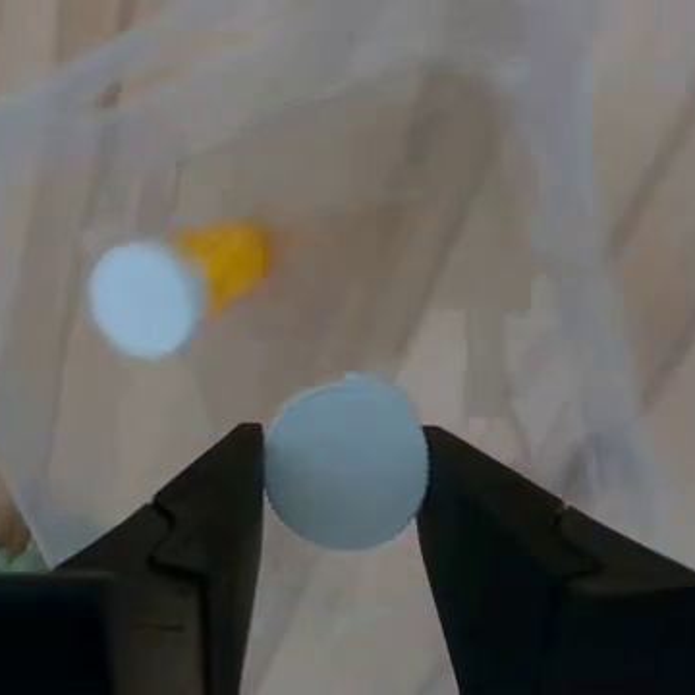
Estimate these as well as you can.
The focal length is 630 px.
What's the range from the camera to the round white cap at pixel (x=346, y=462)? 9.2cm.
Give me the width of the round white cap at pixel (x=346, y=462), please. 2.4cm.
